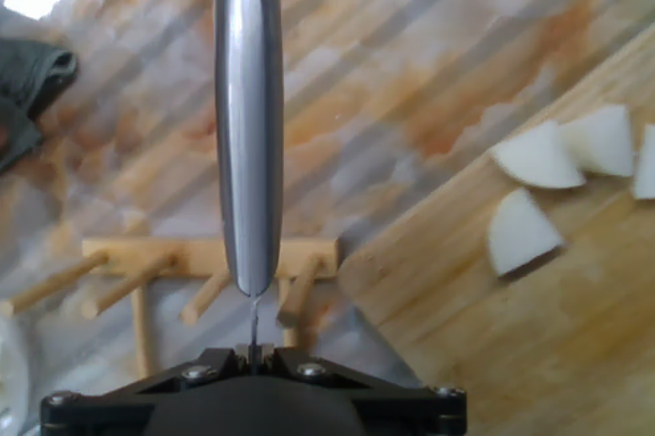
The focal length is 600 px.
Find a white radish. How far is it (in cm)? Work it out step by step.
Pixel: (524, 237)
Edges: (501, 202), (531, 260)
Apparent size = sqrt((531 - 501)^2 + (260 - 202)^2) = 65 px
Real size ≈ 3.2 cm
Distance = focal length * real size / apparent size = 600 * 3.2 / 65 = 29.5 cm
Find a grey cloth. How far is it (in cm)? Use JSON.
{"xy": [17, 72], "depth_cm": 35.7}
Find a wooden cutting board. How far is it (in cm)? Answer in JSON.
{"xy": [557, 342], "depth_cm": 31.4}
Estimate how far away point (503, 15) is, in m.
0.313
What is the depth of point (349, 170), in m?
0.341
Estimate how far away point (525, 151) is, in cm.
29.0
